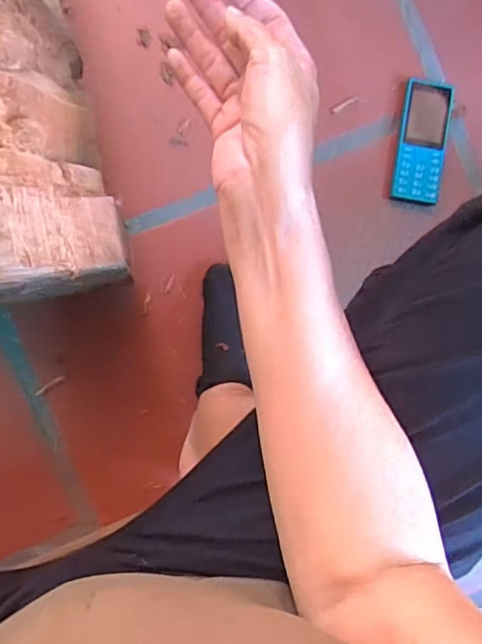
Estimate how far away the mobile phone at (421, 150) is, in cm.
59.9
